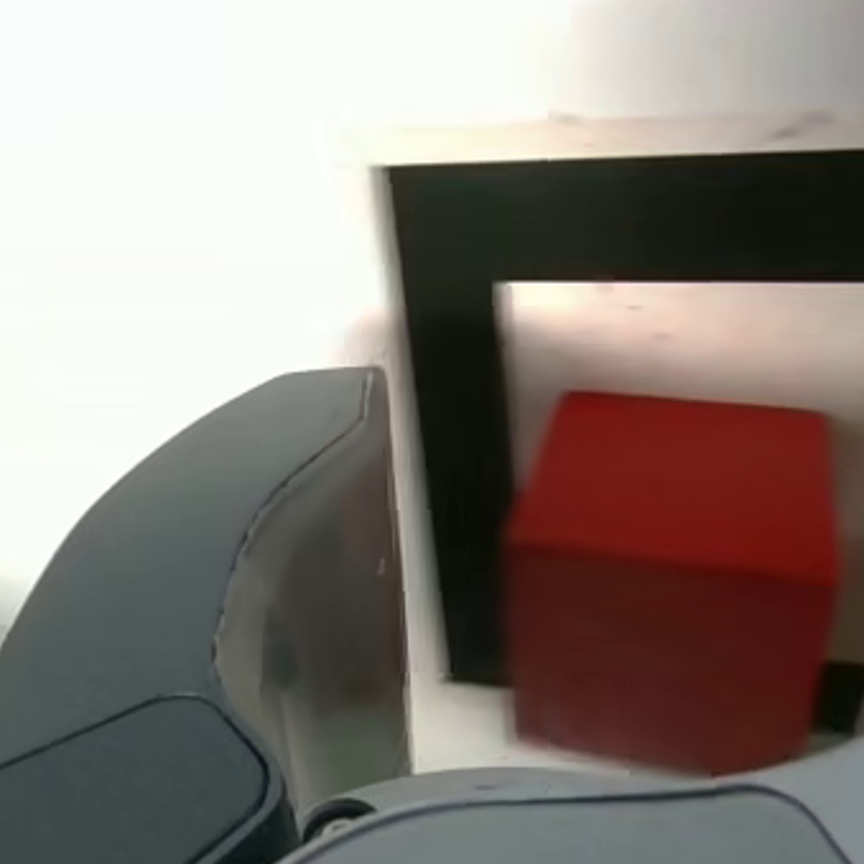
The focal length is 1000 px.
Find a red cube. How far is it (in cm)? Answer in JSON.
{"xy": [671, 539], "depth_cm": 12.5}
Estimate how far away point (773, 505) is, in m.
0.129
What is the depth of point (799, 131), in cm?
12.7
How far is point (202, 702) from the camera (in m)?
0.075
